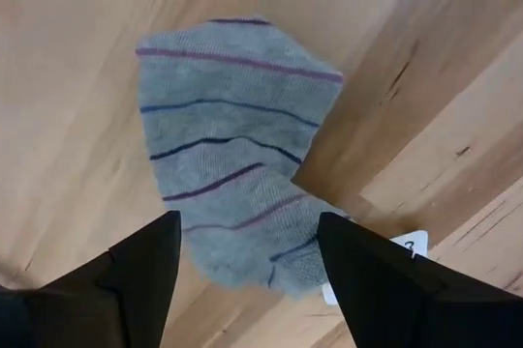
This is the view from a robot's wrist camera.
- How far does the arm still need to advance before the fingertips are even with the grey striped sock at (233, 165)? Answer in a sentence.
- The approach-axis offset between the TCP and the grey striped sock at (233, 165) is 2.8 centimeters.
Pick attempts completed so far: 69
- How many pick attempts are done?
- 69 pick attempts have been completed so far.
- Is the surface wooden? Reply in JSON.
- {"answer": "yes"}
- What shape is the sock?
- bent, roughly L-shaped
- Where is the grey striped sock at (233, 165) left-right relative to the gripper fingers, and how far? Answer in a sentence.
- Centering the tool tip on the grey striped sock at (233, 165) calls for a sideways translation of 0.5 centimeters to the left.
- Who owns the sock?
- can't tell from the photo
